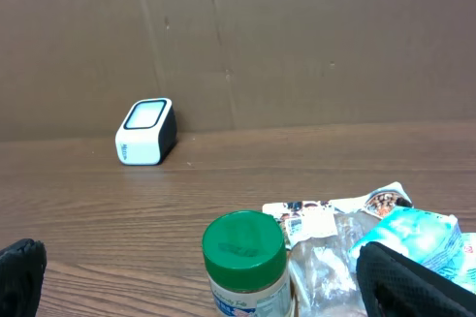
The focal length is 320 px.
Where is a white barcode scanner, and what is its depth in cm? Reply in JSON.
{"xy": [146, 132], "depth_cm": 56.7}
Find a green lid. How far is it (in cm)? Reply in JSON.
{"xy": [243, 249], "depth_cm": 23.4}
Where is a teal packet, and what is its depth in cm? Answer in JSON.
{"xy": [418, 233], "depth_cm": 23.7}
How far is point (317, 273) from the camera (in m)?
0.26
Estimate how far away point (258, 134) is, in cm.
62.2
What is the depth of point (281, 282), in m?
0.24
